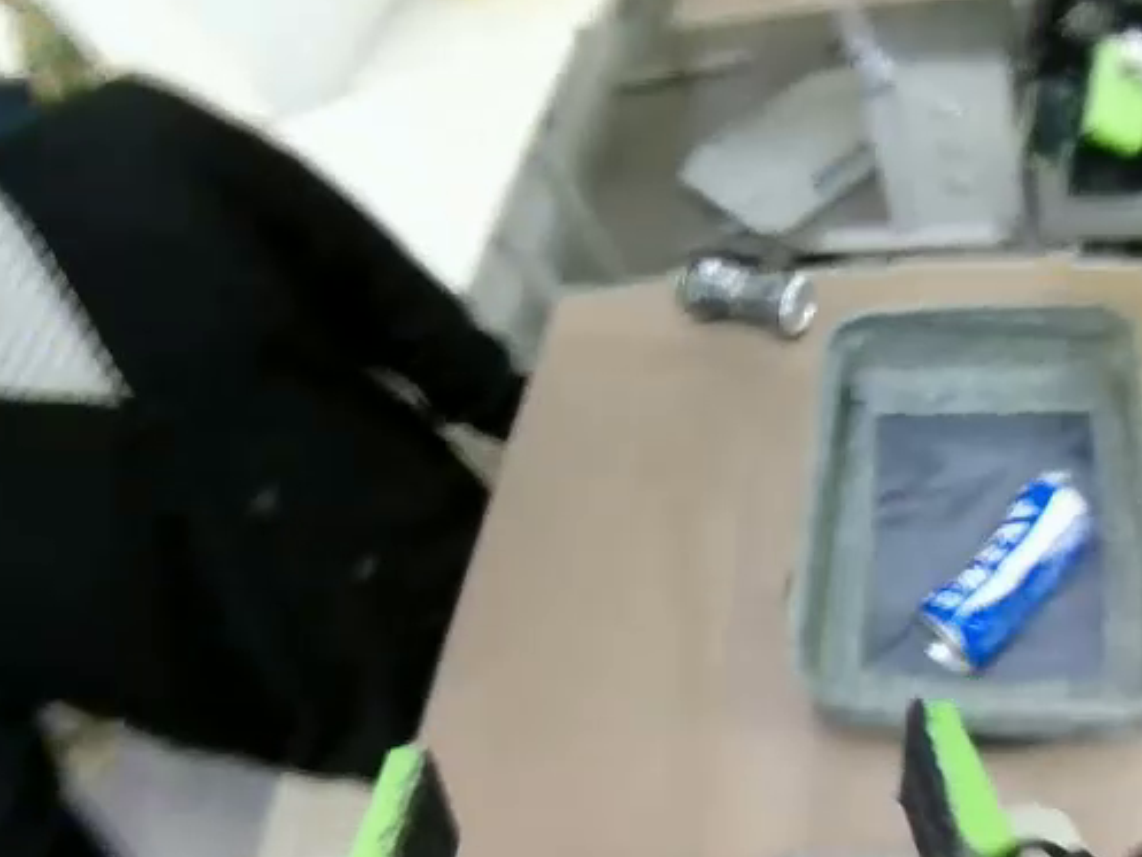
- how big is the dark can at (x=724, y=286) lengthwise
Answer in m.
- 0.117 metres
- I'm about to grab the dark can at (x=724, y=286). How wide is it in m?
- 0.051 metres
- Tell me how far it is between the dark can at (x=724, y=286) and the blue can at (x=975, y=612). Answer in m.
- 0.354 metres
